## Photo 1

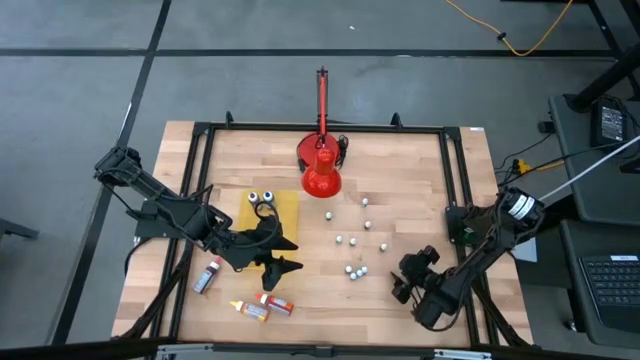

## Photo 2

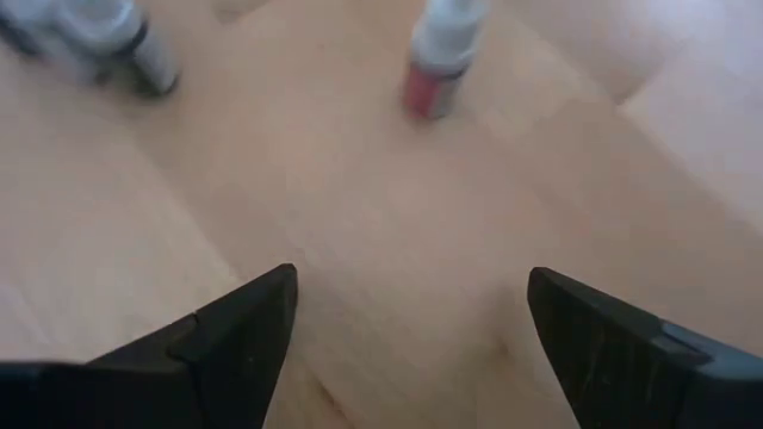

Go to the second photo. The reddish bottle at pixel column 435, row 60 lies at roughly 103 mm from the camera.
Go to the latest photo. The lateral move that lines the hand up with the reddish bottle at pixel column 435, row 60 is 4 mm to the right.
